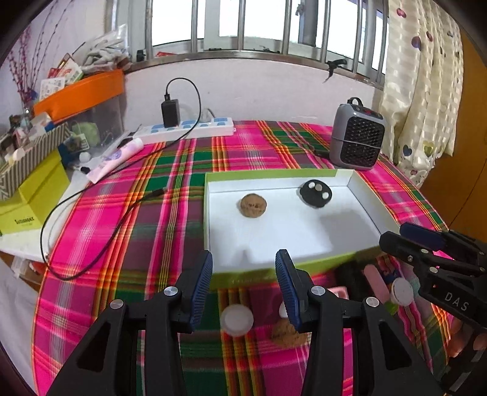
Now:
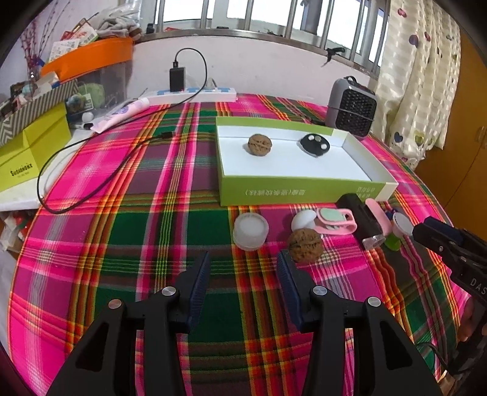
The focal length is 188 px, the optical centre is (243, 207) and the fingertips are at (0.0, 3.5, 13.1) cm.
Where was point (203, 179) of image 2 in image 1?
[194, 255]
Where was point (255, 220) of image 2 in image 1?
[241, 313]
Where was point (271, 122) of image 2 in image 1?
[267, 172]
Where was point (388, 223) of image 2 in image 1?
[385, 292]
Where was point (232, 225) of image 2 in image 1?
[221, 312]
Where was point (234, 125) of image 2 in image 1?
[226, 180]
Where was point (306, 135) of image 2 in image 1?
[306, 182]
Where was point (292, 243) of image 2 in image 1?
[275, 336]
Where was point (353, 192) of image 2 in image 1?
[351, 260]
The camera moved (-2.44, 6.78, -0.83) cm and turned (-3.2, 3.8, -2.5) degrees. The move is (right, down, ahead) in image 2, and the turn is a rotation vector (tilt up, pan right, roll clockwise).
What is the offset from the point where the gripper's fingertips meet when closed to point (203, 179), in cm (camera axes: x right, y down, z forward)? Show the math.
Same point in image 1: (194, 255)
Lens distortion: small
Corrected for the turn = (194, 255) rotated by (3.2, -3.8, 2.5) degrees = (179, 242)
Shift in y = 242 - 179 = 63 px
Pixels from centre = 242 - 207 = 35 px
Depth = (focal length · move down - pixels from centre · move ahead) / shift = (188 · 6.78 - 35 · (-0.83)) / 63 = (1274.64 - (-29.05)) / 63 = 1303.69 / 63 = 20.7 cm
Right of the camera = (x - centre x) · depth / focal length = (203 - 243) · 20.7 / 188 = -4.4 cm
Down from the camera = (y - centre y) · depth / focal length = (179 - 207) · 20.7 / 188 = -3.1 cm
Offset = (right, down, depth) - fingertips = (-4.4, -3.1, 20.7) - (0.0, 3.5, 13.1) = (-4.4, -6.6, 7.6) cm
Between the fingers? no
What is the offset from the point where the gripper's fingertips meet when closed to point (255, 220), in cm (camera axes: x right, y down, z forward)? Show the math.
Same point in image 1: (241, 313)
Lens distortion: too large to triangulate
Estimated depth ≈ 14.9 cm
Right of the camera = (x - centre x) · depth / focal length = (255 - 243) · 14.9 / 188 = 1.0 cm
Down from the camera = (y - centre y) · depth / focal length = (220 - 207) · 14.9 / 188 = 1.0 cm
Offset = (right, down, depth) - fingertips = (1.0, 1.0, 14.9) - (0.0, 3.5, 13.1) = (1.0, -2.5, 1.8) cm
Between the fingers? no
